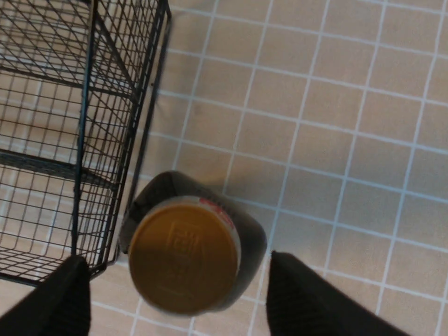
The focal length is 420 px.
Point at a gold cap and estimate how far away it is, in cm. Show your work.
Pixel: (184, 259)
Endpoints: (173, 313), (193, 205)
Size in the image = √((193 − 173)² + (313 − 205)²) = 110 px
Physical size ≈ 3.2 cm
Distance from the camera = focal length × physical size / size in the image = 420 × 3.2 / 110 = 12.2 cm
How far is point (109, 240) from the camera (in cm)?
36.3
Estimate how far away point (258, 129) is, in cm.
37.1
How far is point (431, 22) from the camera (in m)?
0.36
